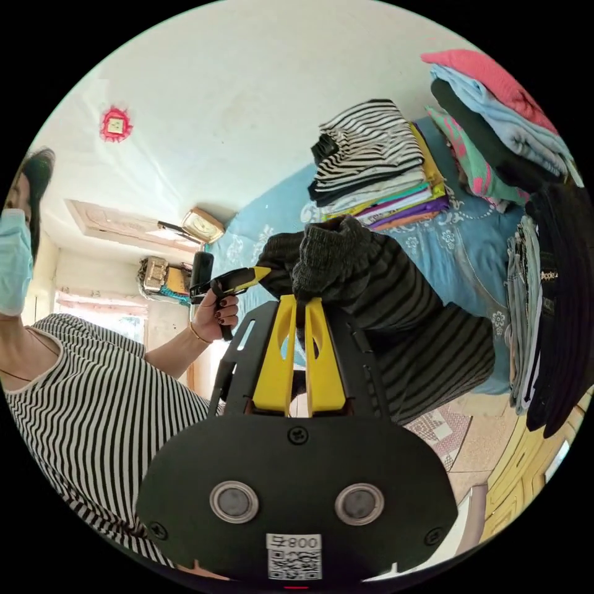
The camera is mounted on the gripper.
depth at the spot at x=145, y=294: 95.0 in
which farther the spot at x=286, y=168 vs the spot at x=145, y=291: the spot at x=145, y=291
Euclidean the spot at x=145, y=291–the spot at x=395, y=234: 142.9 in
